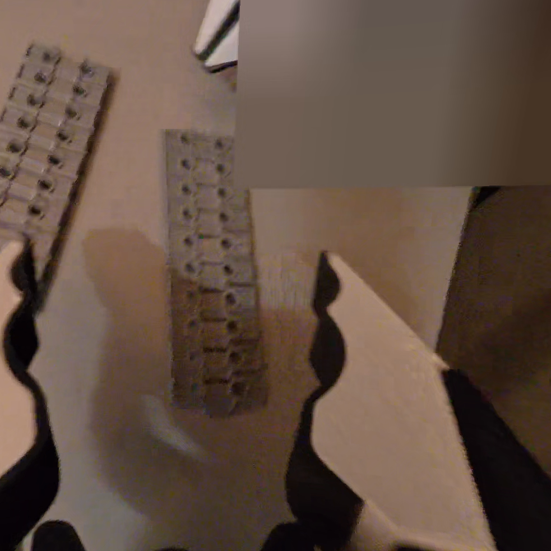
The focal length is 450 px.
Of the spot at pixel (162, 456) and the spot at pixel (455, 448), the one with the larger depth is the spot at pixel (162, 456).
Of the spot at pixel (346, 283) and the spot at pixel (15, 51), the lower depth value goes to the spot at pixel (346, 283).
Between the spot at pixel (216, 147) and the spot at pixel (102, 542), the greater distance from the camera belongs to the spot at pixel (216, 147).
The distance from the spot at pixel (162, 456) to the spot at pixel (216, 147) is 13.8 centimetres.
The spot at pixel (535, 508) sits 7.2 centimetres from the camera.
